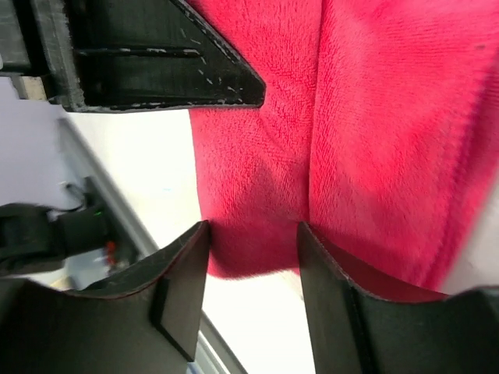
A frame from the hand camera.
what's the forward distance to the pink towel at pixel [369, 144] from the fingertips along the tool axis
Roughly is fine.
about 0.02 m
Do I correct left or right to get aligned with the pink towel?
right
